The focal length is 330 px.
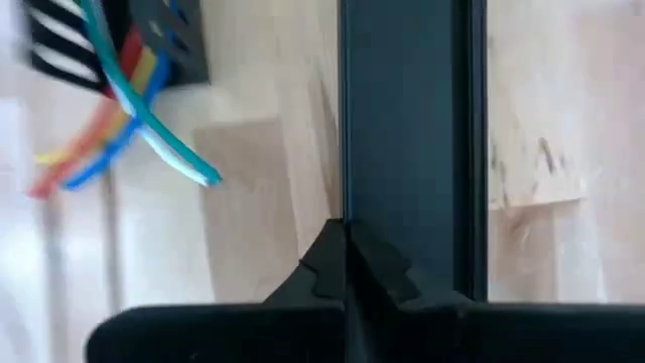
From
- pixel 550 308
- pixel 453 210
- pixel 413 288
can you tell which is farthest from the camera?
pixel 453 210

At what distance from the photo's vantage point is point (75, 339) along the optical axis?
0.154 meters

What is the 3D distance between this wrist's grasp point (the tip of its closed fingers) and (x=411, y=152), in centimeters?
5.0

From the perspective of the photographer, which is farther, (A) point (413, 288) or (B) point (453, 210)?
(B) point (453, 210)

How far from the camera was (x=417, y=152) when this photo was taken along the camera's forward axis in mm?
137

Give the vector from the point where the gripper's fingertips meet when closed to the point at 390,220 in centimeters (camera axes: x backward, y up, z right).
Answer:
(-2.6, 0.2, 1.9)

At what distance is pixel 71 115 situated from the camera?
0.522ft

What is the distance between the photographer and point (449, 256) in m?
0.136

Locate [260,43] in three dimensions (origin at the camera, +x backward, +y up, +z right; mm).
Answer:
(-152, 64, -28)

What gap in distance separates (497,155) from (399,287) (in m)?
0.105

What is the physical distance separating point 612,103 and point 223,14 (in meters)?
0.179

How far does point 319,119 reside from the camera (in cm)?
14.8

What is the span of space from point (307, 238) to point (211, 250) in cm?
4.6

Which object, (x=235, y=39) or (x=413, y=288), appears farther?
(x=235, y=39)

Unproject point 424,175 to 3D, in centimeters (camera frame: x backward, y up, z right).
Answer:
(-13.7, 0.2, 4.4)

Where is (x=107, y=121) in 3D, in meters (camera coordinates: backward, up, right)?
(-0.154, 0.028, -0.102)

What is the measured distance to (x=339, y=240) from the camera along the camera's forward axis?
3.35 inches

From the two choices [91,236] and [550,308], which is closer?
[550,308]

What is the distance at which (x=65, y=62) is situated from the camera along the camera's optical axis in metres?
0.155

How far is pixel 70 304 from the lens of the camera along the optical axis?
0.508ft

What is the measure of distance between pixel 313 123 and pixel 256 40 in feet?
0.158

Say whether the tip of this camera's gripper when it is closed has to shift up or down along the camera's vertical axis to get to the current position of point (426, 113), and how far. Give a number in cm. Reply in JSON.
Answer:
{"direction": "up", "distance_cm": 4.7}

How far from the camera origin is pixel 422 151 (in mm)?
137

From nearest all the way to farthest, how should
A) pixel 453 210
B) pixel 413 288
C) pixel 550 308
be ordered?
pixel 550 308 < pixel 413 288 < pixel 453 210

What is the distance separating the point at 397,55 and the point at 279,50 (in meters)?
0.054

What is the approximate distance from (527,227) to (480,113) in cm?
5.3

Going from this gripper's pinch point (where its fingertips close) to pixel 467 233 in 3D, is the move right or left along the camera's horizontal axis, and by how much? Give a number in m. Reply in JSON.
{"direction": "right", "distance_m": 0.052}
